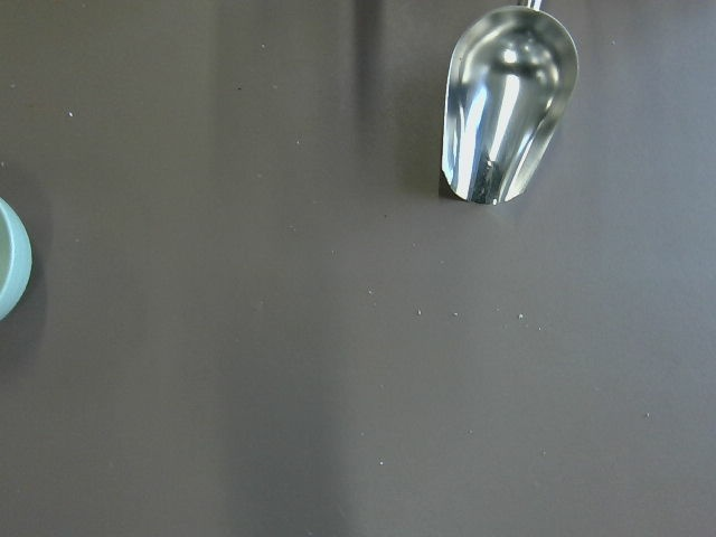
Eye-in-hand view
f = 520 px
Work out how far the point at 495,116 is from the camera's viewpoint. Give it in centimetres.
I'd say 41.6 centimetres.
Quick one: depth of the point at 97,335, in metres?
0.430 metres, roughly.
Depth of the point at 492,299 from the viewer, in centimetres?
It's about 42.0 centimetres away.
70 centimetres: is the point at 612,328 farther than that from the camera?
no
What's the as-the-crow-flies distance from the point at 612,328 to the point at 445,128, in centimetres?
Best guess: 20.8 centimetres.
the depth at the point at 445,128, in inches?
Its depth is about 16.1 inches.
